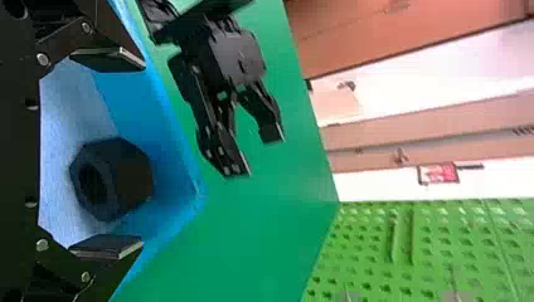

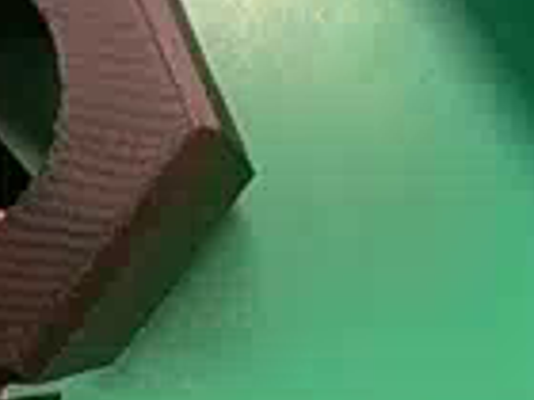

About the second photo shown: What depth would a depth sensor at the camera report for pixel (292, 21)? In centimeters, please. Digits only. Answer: 20.8
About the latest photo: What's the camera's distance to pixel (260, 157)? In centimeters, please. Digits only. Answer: 20.6
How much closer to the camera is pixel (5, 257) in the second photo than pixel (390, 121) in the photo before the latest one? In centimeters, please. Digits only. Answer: 211.9
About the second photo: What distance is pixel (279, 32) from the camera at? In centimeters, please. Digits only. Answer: 20.7
